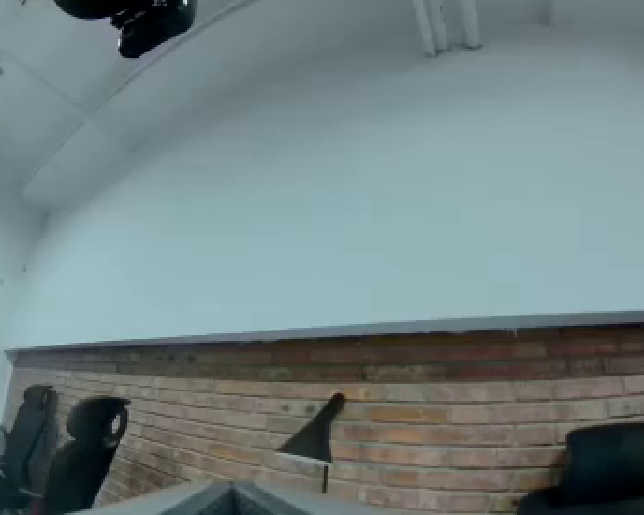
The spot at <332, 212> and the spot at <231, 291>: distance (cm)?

The distance of the spot at <332, 212> from the spot at <231, 291> is about 45.0 centimetres.

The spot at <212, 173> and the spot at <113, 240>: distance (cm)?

The distance of the spot at <212, 173> from the spot at <113, 240> is about 80.5 centimetres.

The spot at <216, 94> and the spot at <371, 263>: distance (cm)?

The distance of the spot at <216, 94> from the spot at <371, 263> is about 184.4 centimetres.

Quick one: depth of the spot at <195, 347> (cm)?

From the viewpoint of this photo, the spot at <195, 347> is 105.3 centimetres away.

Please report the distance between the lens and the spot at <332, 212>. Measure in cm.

The spot at <332, 212> is at a depth of 103.7 centimetres.

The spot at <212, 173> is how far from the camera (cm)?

The spot at <212, 173> sits 143.8 centimetres from the camera.

